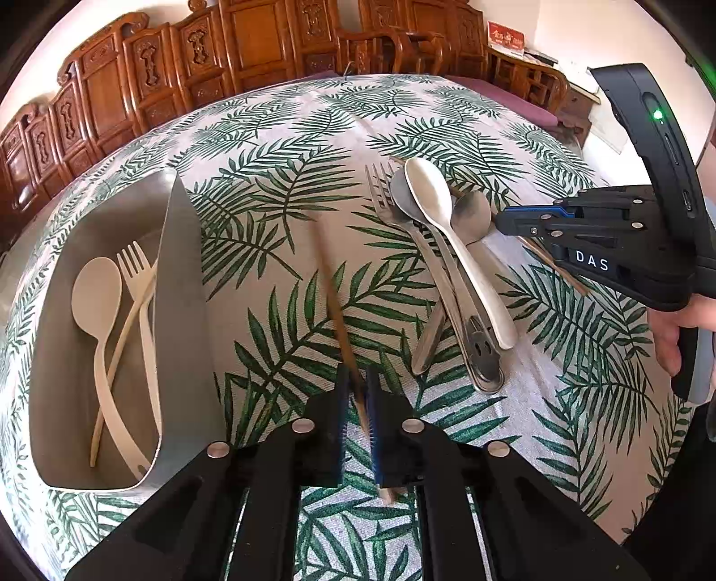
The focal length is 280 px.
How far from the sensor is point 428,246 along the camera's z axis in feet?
0.56

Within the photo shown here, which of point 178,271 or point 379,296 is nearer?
point 178,271

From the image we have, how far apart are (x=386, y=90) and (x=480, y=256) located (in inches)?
16.05

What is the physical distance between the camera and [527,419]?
0.369 ft

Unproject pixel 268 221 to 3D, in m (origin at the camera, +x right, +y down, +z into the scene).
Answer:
(-0.065, -0.060, 0.186)

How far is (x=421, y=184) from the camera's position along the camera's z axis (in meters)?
0.18

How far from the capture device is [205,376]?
0.372 feet

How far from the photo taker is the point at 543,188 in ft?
0.73

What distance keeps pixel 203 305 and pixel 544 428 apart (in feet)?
0.67

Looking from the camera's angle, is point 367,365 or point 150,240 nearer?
point 367,365

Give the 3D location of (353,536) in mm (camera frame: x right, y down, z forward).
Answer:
(-2, 101, 88)

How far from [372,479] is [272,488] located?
65mm

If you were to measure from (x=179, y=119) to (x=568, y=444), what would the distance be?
70.2 cm

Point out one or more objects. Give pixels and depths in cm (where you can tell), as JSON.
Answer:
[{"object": "cream spoon", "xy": [95, 291]}, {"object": "grey bin", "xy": [178, 277], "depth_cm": 11.7}, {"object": "cream fork", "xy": [134, 273], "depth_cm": 14.7}]

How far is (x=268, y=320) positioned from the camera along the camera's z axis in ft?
0.47

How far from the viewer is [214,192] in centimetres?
20.7

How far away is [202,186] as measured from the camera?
21.9 centimetres

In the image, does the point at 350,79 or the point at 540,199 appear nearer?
the point at 540,199
